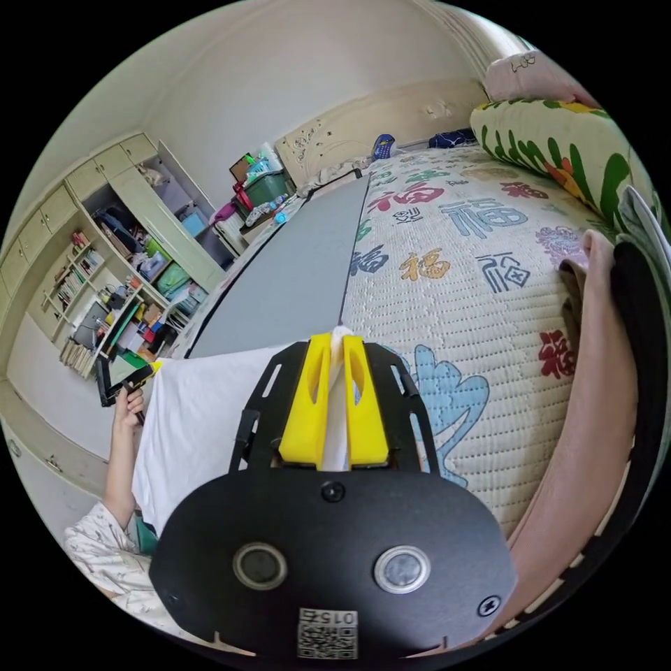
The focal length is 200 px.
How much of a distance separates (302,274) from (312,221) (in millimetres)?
367

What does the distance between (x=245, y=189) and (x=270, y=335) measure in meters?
1.844

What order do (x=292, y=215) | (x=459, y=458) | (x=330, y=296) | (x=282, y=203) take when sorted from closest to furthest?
(x=459, y=458), (x=330, y=296), (x=292, y=215), (x=282, y=203)

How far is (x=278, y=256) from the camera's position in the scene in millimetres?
523

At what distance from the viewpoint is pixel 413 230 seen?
28.4cm

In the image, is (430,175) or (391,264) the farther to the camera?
(430,175)

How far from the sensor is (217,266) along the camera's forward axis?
2116mm

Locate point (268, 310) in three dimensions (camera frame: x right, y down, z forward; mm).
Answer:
(-124, -52, 345)

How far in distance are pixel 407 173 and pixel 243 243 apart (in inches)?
69.86

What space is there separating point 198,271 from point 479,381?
2.614 meters

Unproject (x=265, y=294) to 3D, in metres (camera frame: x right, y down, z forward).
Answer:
(-0.148, -0.094, 0.394)

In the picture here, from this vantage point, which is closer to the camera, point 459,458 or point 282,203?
point 459,458

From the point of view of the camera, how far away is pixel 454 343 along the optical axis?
156 millimetres

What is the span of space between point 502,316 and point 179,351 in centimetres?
76.6

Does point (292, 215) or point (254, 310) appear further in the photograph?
point (292, 215)

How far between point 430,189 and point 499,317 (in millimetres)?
419

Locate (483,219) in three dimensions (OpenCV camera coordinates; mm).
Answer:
(231, -189, 226)

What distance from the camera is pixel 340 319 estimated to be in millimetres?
242

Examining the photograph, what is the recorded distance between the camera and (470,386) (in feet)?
0.435

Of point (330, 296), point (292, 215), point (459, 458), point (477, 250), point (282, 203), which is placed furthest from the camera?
point (282, 203)

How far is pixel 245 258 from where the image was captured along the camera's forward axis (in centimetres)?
79.3

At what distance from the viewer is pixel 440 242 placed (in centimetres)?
23.6

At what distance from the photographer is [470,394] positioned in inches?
5.10
